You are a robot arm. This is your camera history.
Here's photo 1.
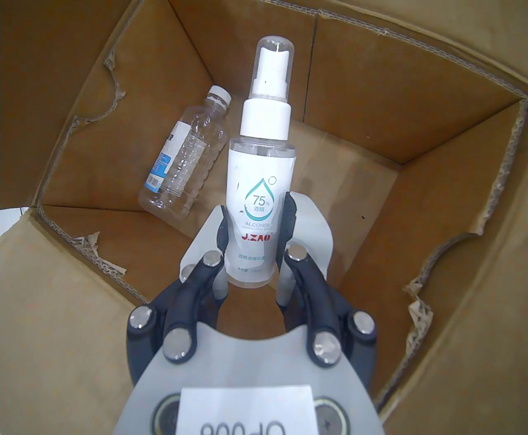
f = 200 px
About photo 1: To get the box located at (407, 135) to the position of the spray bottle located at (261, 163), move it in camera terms 15.2 centimetres to the left, 5.1 centimetres down and 9.1 centimetres back.
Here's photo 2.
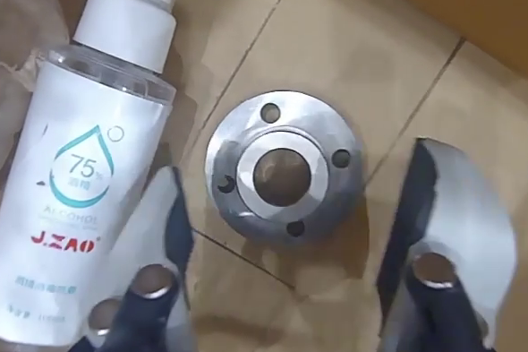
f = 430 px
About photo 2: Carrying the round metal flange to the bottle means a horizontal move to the left in the frame.
